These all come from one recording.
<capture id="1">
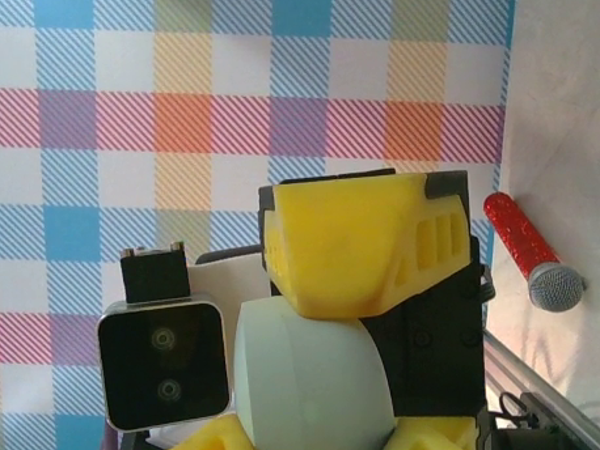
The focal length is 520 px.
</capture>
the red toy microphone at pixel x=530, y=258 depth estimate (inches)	21.4
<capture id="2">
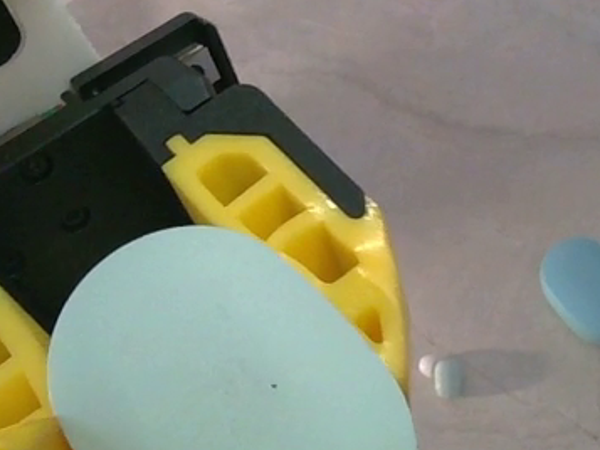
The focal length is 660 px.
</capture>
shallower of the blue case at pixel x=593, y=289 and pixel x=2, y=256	pixel x=2, y=256
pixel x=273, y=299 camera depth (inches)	3.9
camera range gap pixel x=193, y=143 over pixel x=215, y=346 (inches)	1.4
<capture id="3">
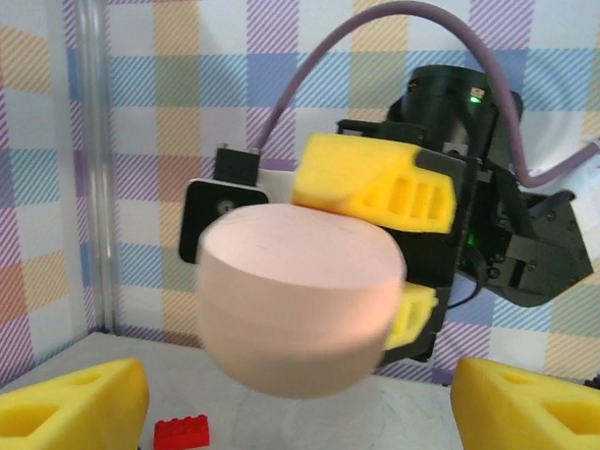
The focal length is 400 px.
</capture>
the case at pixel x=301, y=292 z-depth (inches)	2.5
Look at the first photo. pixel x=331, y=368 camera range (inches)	3.5
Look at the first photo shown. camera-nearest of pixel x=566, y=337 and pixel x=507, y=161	pixel x=566, y=337
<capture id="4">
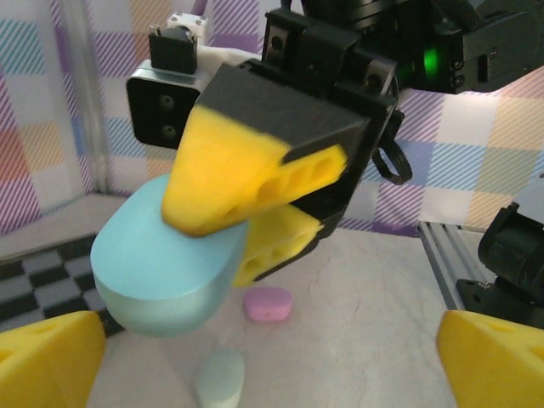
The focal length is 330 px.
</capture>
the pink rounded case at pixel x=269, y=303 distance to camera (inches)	15.5
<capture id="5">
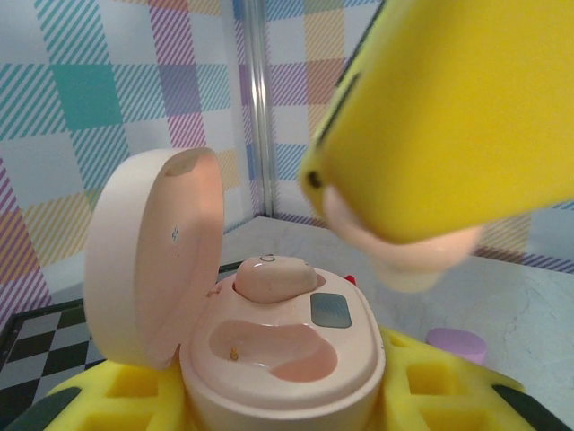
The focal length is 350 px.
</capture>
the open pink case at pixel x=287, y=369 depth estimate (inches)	2.4
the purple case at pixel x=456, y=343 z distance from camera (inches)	14.7
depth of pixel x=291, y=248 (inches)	26.7
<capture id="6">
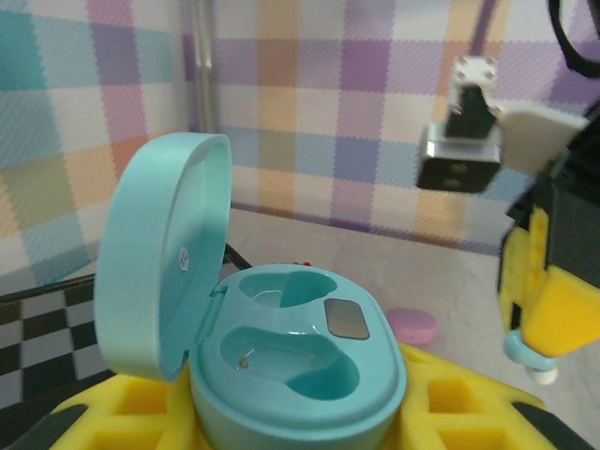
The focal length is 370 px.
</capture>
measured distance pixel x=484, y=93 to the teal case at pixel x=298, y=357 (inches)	7.0
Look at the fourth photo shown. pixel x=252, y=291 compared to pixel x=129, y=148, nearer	pixel x=252, y=291
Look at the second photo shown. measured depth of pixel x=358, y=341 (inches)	3.8
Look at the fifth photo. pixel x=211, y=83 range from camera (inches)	28.0
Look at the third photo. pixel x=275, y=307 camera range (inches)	2.5
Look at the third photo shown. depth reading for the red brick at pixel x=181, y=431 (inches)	18.4
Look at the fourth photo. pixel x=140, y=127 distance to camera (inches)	7.1
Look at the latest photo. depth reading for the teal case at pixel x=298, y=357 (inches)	2.8
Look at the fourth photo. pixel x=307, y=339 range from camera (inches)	14.8
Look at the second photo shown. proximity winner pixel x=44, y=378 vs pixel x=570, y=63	pixel x=44, y=378
